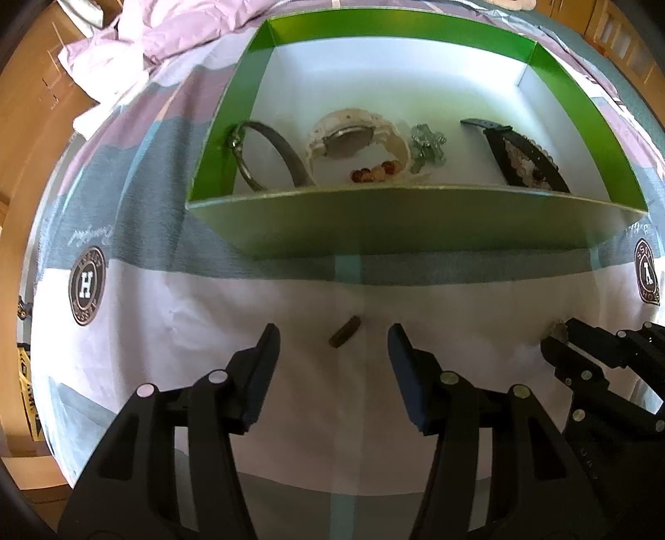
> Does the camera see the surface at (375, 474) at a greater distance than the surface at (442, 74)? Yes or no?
no
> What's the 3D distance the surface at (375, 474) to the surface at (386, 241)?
0.137 meters
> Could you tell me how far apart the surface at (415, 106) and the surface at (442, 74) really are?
0.079 meters
